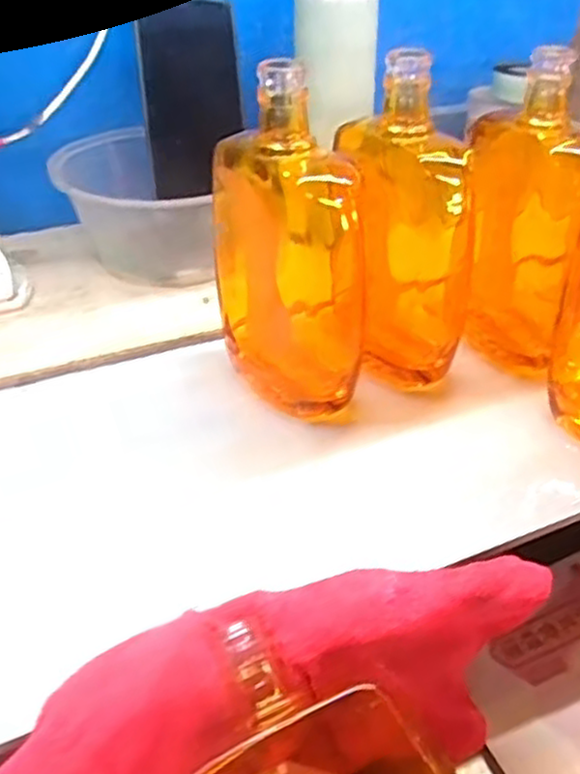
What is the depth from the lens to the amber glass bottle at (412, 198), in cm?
45.3
